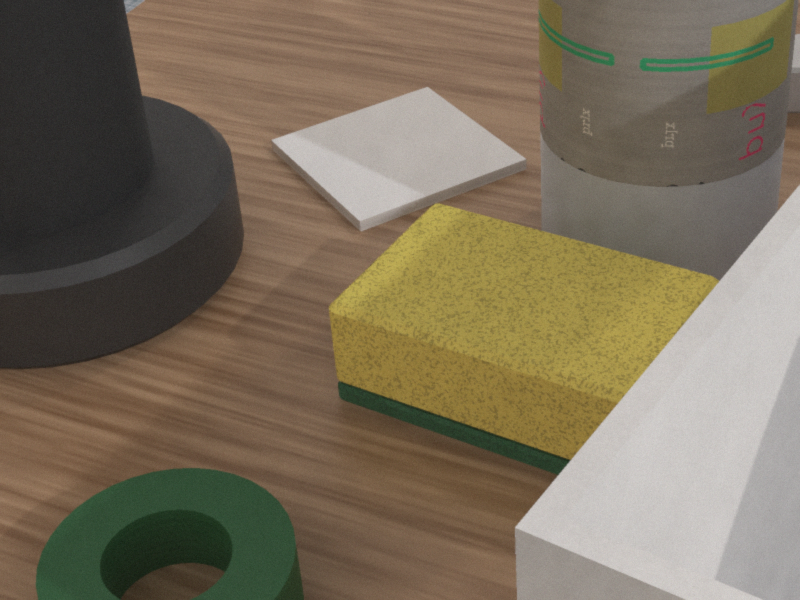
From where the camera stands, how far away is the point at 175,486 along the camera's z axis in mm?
374

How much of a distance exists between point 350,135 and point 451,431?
169mm

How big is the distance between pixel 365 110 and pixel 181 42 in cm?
11.1

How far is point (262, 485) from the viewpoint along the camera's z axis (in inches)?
15.75

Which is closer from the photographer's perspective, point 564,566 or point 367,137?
point 564,566

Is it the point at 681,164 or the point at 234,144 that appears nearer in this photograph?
the point at 681,164

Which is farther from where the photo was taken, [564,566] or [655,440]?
[655,440]

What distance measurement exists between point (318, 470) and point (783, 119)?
175 millimetres

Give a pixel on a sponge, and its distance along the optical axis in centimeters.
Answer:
(505, 332), 39.1 centimeters

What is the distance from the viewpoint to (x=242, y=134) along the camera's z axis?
55.7 centimetres

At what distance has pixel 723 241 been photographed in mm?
448

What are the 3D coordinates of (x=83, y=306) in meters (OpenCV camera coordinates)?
(-0.093, 0.002, 0.434)

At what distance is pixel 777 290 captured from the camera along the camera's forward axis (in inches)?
10.69

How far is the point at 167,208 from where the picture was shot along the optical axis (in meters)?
0.452

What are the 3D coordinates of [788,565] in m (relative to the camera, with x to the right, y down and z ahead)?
(0.091, 0.062, 0.346)

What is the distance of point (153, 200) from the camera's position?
0.456 meters

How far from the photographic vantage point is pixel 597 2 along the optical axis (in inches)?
16.04

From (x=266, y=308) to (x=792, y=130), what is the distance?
206 millimetres
